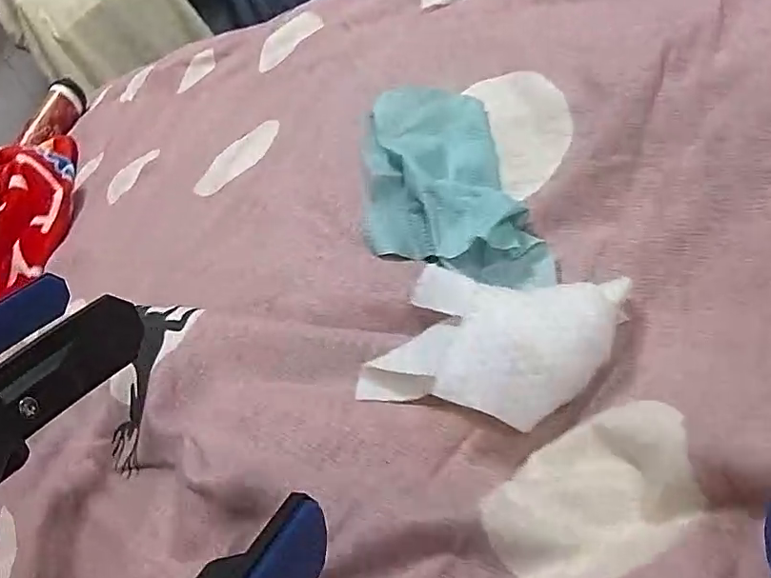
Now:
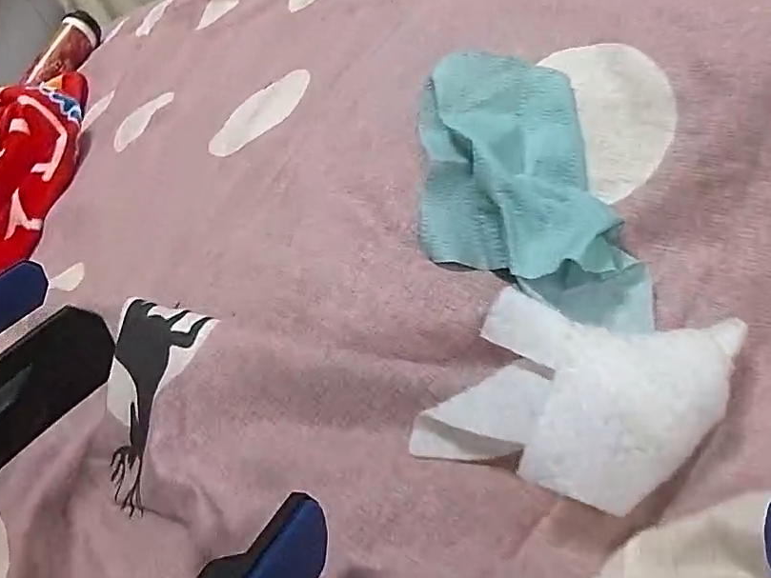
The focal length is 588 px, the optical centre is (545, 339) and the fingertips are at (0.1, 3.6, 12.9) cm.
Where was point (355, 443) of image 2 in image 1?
[312, 393]
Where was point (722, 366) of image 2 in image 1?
[606, 309]
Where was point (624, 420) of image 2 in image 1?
[522, 352]
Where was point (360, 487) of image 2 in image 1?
[314, 424]
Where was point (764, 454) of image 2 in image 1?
[656, 385]
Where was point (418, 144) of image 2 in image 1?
[365, 167]
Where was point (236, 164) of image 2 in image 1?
[218, 200]
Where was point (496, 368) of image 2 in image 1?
[424, 329]
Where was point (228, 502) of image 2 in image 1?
[209, 443]
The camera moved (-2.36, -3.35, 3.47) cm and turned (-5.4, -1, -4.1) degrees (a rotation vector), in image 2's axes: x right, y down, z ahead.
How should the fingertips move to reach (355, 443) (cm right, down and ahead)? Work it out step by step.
Same point in image 1: (312, 393)
Lens distortion: small
Without the rotation = (312, 393) rotated by (5.4, 1, 4.1) degrees = (323, 321)
Shift in y = 321 − 443 = -122 px
Pixels from centre = 321 − 339 = -18 px
Depth = (focal length × move down − pixels from centre × move ahead) / shift = (588 × (-3.35) − (-18) × 3.47) / (-122) = (-1969.8 − (-62.46)) / (-122) = -1907.34 / (-122) = 15.6 cm
Right of the camera ≈ -5.3 cm
Down from the camera ≈ 2.9 cm
From the fingertips = (right, down, depth) − fingertips = (-5.3, 2.9, 15.6) − (0.1, 3.6, 12.9) = (-5.4, -0.7, 2.7) cm
Between the fingers? no
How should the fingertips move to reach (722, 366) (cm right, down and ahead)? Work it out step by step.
Same point in image 1: (606, 309)
Lens distortion: small
Without the rotation = (606, 309) rotated by (5.4, 1, 4.1) degrees = (621, 258)
Shift in y = 258 − 366 = -108 px
Pixels from centre = 258 − 339 = -81 px
Depth = (focal length × move down − pixels from centre × move ahead) / shift = (588 × (-3.35) − (-81) × 3.47) / (-108) = (-1969.8 − (-281.07)) / (-108) = -1688.73 / (-108) = 15.6 cm
Right of the camera ≈ 4.9 cm
Down from the camera ≈ 0.7 cm
From the fingertips = (right, down, depth) − fingertips = (4.9, 0.7, 15.6) − (0.1, 3.6, 12.9) = (4.8, -2.9, 2.7) cm
Between the fingers? no
